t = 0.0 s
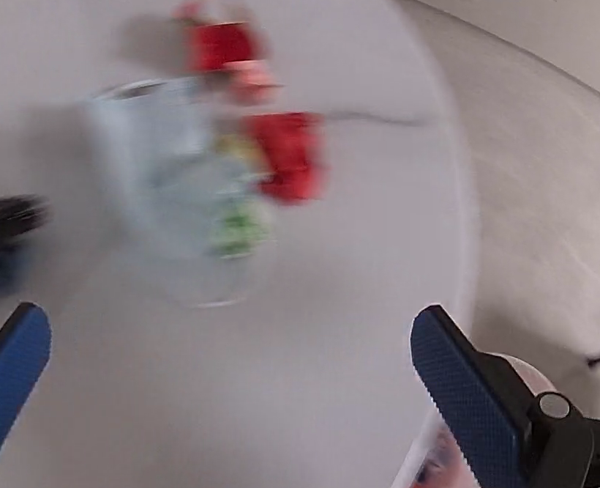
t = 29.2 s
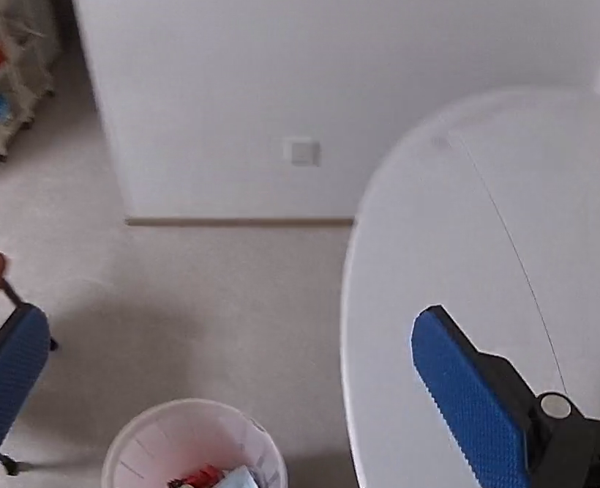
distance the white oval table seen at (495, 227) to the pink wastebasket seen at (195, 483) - 60.8 cm
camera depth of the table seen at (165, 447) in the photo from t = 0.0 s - 24.6 cm
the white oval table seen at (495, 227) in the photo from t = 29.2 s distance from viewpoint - 57.9 cm
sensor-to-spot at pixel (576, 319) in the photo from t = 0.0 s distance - 118.8 cm
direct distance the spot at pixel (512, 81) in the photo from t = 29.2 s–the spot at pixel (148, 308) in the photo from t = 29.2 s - 135.4 cm
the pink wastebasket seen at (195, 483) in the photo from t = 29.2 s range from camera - 66.9 cm
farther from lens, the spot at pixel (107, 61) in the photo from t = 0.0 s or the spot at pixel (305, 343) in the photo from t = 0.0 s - the spot at pixel (107, 61) in the photo from t = 0.0 s
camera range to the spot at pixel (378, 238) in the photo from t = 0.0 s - 33.4 cm
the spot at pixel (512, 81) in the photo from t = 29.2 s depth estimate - 123.7 cm
